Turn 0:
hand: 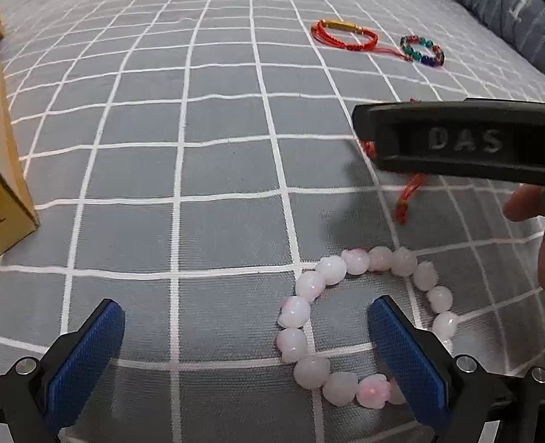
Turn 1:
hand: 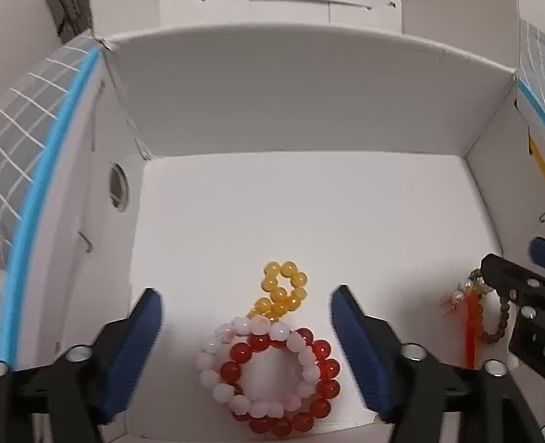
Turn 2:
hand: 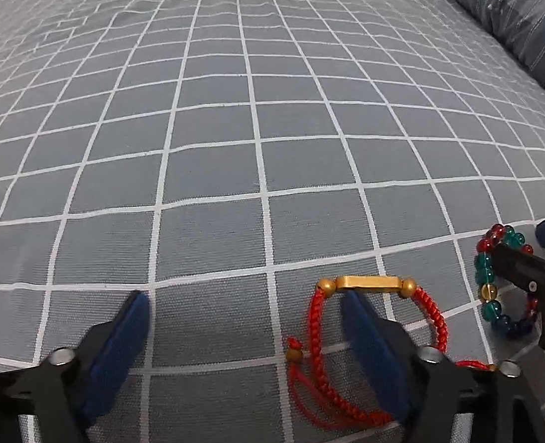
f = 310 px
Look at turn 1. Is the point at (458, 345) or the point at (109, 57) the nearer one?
I'd say the point at (109, 57).
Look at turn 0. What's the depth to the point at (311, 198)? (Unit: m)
0.143 m.
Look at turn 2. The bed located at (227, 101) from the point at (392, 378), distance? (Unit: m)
About 0.176 m apart.
